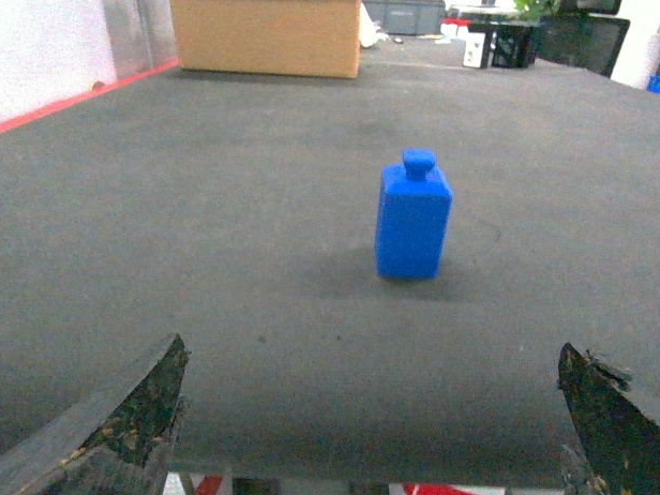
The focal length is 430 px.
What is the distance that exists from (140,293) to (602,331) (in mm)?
313

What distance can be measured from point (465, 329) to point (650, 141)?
643mm

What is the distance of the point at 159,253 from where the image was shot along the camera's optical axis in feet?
1.140

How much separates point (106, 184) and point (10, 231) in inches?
4.52

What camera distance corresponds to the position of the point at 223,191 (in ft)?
1.506

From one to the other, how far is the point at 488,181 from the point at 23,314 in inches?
18.18

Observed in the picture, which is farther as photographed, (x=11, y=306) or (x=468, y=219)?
(x=468, y=219)

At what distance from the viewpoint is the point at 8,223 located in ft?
1.268

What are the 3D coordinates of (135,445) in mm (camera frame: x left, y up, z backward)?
(35, -35, -77)

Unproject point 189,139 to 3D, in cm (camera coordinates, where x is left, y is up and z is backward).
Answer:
(19.9, 15.2, -61.7)

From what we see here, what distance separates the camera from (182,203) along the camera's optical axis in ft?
1.416

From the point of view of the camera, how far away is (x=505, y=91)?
1049mm

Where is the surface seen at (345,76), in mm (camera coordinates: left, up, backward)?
(-39, 433, -1105)

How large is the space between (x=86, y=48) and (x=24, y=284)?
762 mm

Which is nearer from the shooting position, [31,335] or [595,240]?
[31,335]

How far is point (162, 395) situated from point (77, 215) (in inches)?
14.84

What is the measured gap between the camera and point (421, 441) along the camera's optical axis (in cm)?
22.1

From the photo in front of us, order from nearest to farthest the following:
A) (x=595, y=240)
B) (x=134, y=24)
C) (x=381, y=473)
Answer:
(x=381, y=473)
(x=595, y=240)
(x=134, y=24)

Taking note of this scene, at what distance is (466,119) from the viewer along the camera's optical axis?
784mm

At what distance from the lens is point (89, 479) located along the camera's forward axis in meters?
0.064

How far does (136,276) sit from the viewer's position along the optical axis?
318mm

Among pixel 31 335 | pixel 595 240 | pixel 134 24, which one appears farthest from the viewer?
pixel 134 24

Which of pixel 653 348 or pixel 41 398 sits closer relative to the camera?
pixel 41 398
